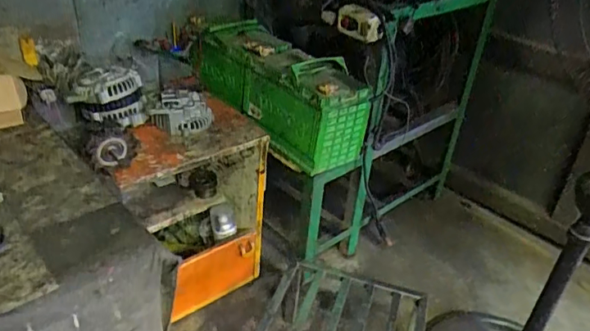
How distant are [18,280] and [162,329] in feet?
0.803

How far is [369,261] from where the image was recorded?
149.4 centimetres

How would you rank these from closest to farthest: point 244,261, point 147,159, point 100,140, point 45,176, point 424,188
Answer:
point 45,176, point 100,140, point 147,159, point 244,261, point 424,188

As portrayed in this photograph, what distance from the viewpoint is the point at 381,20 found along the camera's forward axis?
111.4 centimetres

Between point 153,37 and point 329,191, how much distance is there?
0.627 metres

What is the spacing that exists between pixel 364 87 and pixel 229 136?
0.346 metres

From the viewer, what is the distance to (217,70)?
1300mm

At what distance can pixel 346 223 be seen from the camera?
57.57 inches

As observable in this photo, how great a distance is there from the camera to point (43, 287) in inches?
25.17

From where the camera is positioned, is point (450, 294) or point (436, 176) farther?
point (436, 176)

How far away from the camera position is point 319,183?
126.1 cm

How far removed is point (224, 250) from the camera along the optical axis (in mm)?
1274

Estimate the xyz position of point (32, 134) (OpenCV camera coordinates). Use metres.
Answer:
(-0.520, -0.061, 0.975)

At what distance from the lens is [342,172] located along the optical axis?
1.292m

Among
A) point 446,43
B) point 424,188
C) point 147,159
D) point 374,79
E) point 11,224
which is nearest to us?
point 11,224

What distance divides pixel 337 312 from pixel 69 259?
629mm

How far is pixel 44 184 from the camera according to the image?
81.9 centimetres

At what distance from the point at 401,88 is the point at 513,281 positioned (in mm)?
661

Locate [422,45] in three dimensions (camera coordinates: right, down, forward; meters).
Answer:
(0.358, -0.337, 1.380)

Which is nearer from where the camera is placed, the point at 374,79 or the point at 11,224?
the point at 11,224

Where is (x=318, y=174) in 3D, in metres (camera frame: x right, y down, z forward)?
(0.058, 0.021, 1.221)

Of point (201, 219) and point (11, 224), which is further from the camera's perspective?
point (201, 219)

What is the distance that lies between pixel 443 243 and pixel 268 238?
57.2cm
